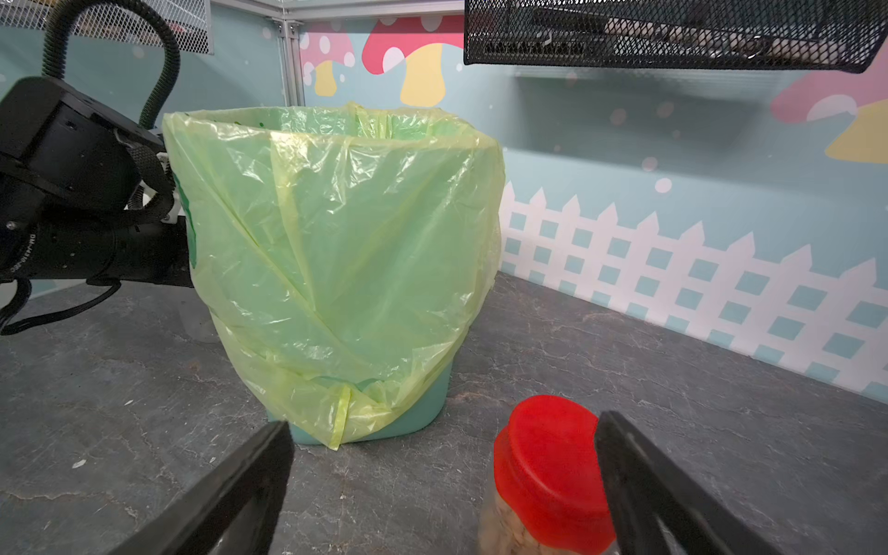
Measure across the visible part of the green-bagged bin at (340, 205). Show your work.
True size ≈ 30.3 cm
Edges: (331, 109), (351, 441)
Size in the image = √((351 - 331)² + (441 - 109)²) = 333 px
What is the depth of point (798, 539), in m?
0.263
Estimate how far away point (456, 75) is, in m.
0.589
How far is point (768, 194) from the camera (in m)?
0.432
